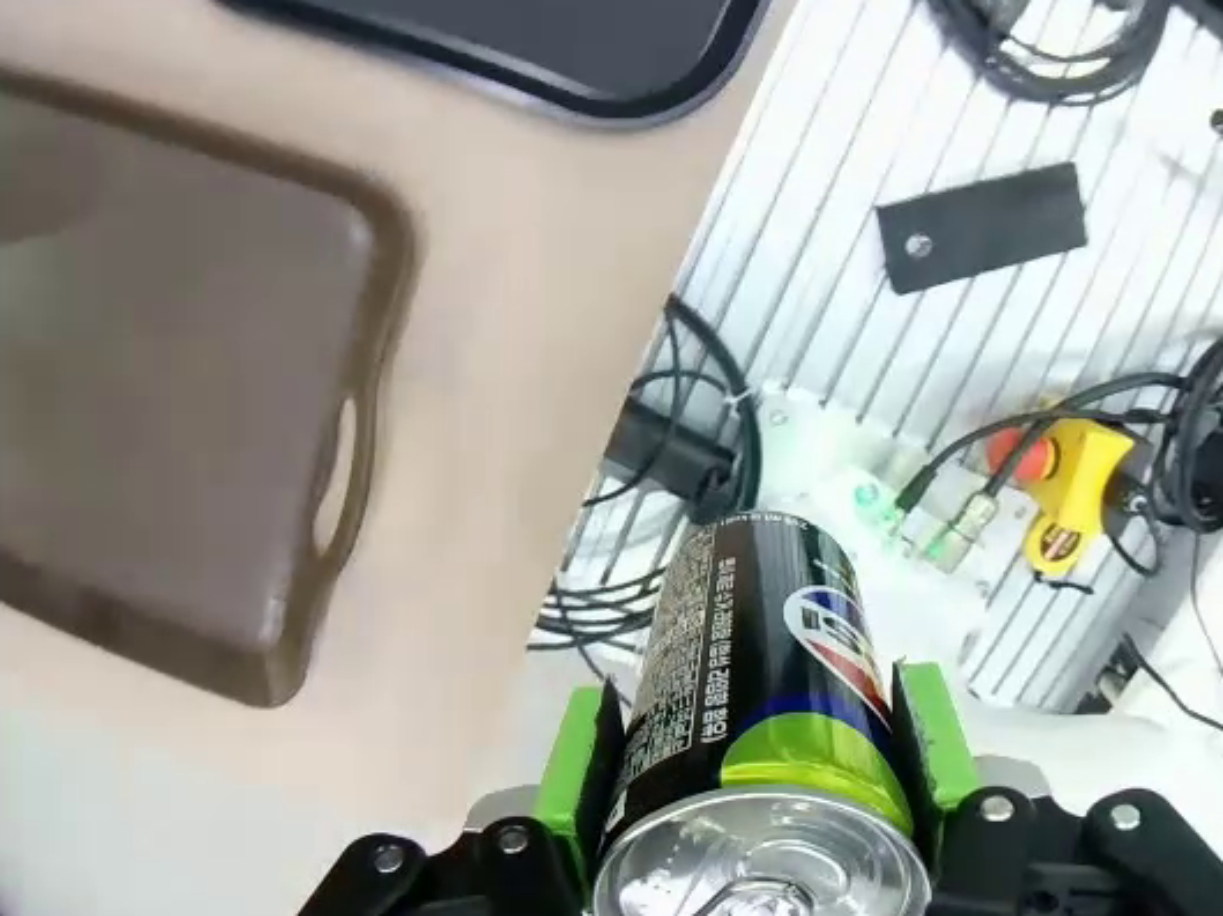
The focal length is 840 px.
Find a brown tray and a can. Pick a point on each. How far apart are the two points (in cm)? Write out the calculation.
Brown tray: at (199, 287), depth ≈ 32.5 cm
Can: at (764, 868), depth ≈ 10.4 cm
Gap in the image plane ≈ 27.9 cm
Depth gap = 32.5 − 10.4 = 22.1 cm
Distance = √(gap in the image plane² + depth gap²) = √(27.9² + 22.1²) = 35.6 cm
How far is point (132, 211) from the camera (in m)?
0.304
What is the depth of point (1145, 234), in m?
0.567
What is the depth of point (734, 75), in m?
0.334
